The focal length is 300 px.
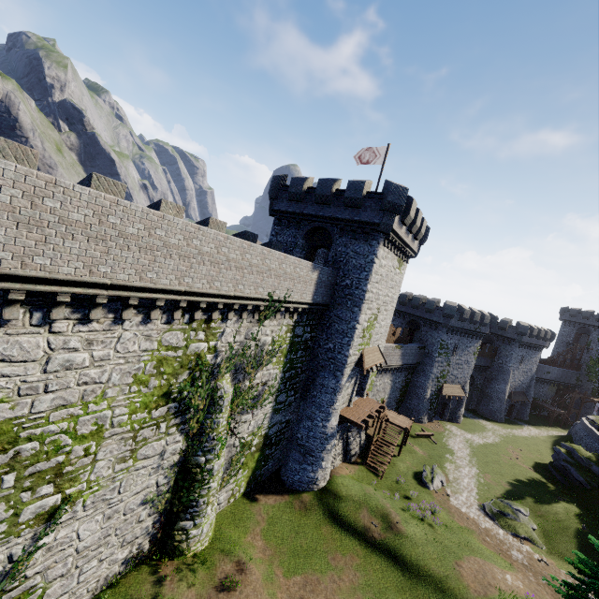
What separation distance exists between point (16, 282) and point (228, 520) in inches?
699

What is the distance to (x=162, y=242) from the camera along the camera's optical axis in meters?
10.3

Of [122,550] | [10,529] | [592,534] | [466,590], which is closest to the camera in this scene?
[10,529]

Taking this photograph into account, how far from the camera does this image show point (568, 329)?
68062mm

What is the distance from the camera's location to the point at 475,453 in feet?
122

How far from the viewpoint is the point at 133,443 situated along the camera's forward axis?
39.5 ft

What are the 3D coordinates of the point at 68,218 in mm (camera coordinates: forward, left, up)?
(7977, 6144, 2156)

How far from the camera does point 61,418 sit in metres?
9.58

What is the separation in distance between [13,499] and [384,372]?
113 feet

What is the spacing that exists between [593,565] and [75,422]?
22271 mm

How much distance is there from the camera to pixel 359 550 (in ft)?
62.0

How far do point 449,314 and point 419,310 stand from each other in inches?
191

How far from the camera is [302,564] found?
17094 millimetres

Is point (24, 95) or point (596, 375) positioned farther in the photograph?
point (24, 95)

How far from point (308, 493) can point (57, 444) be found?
17.5 meters

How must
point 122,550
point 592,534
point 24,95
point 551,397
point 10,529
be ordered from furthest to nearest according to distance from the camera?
point 24,95 → point 551,397 → point 592,534 → point 122,550 → point 10,529

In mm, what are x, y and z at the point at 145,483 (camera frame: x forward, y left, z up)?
(13109, 6739, -8050)

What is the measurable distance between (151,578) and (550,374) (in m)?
73.4

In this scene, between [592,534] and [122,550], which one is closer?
[122,550]

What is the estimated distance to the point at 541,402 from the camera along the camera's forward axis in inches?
2275

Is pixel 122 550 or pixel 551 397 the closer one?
pixel 122 550

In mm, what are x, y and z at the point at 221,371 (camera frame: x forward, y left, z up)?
(14766, 3853, -3530)

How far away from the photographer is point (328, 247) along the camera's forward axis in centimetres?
2434
